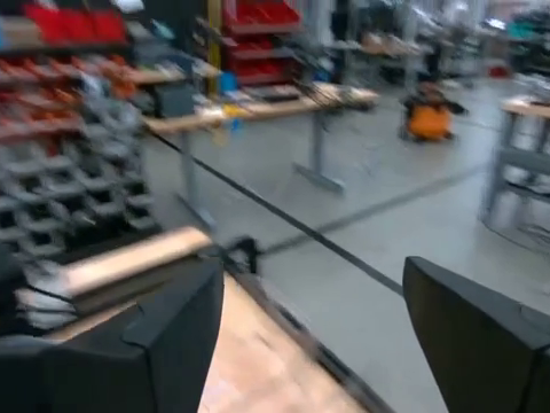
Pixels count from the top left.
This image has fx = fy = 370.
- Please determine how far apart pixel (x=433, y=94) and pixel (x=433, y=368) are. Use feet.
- Straight line: 14.4 ft.
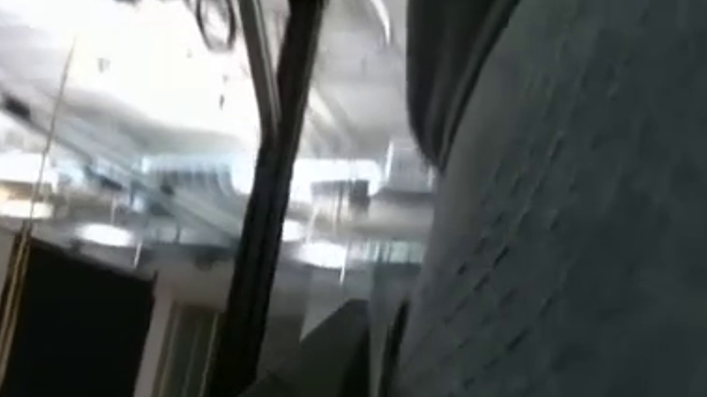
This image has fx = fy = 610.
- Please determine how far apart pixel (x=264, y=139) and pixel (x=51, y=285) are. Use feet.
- Straight line: 7.0 ft.
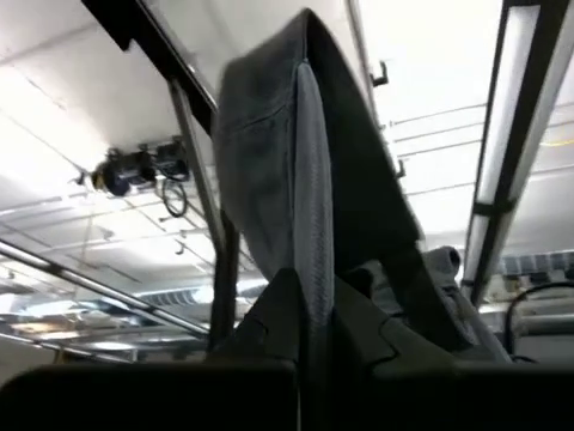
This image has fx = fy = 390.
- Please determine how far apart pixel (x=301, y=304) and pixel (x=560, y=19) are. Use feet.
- Straight line: 4.2 ft.
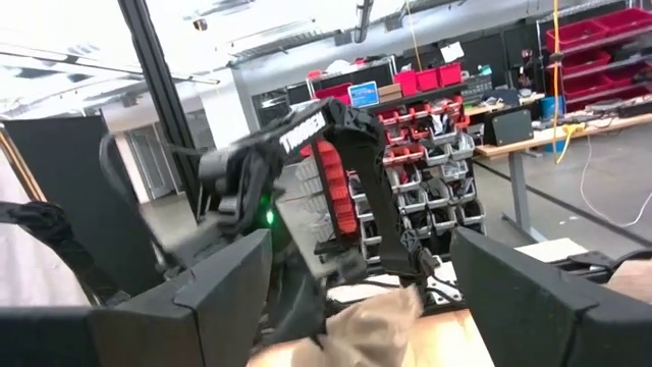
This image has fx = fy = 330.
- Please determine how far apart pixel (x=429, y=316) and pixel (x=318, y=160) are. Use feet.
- Straight line: 7.0 ft.
